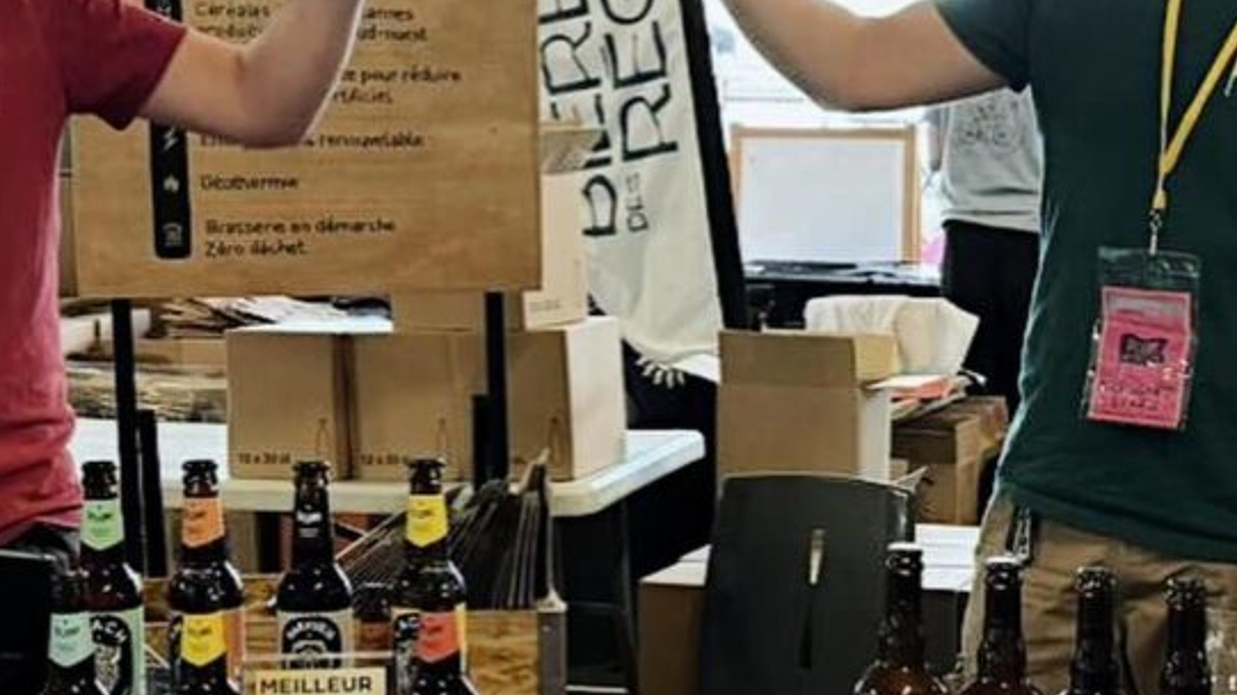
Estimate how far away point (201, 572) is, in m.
1.761
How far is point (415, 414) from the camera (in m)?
4.469
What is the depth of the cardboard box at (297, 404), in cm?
451.6
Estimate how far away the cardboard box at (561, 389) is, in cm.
444.5
